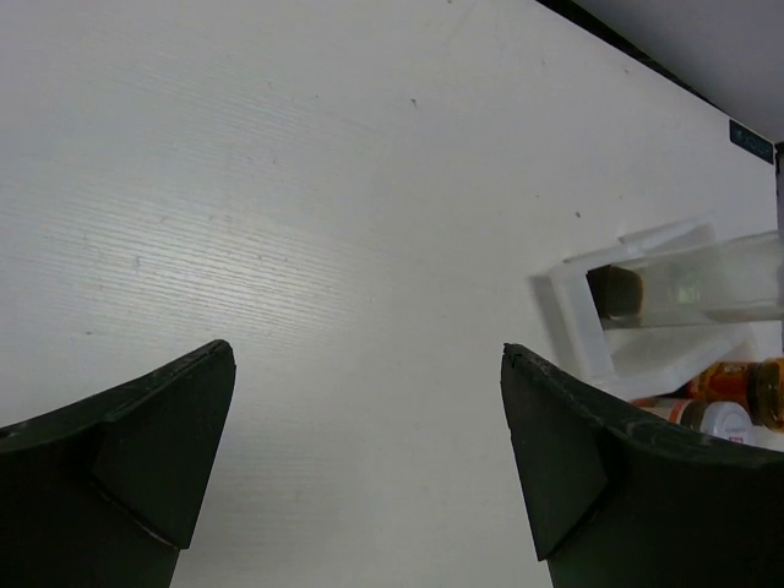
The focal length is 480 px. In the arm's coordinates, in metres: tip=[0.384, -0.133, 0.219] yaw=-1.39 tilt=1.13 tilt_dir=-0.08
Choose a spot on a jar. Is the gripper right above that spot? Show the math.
Jar: at (719, 419)
Where the gripper would land: (235, 369)
Gap right in the image: about 0.377 m
Gap up in the image: about -0.038 m
Image right, in the arm's axes = (cos(yaw), sin(yaw)) = (cos(-1.39), sin(-1.39)) = (0.180, -0.984)
Image up, in the arm's axes = (-sin(yaw), cos(yaw)) = (0.984, 0.180)
Move = gap right * image right + gap up * image up = 0.377 * (0.180, -0.984) + (-0.038) * (0.984, 0.180) = (0.030, -0.378) m
New position = tip + move = (0.384, -0.133) + (0.030, -0.378) = (0.414, -0.511) m
Distance to move = sqrt(0.030^2 + (-0.378)^2) = 0.379 m
Lined up (within 0.02 m)? 0.379 >= 0.02, so no
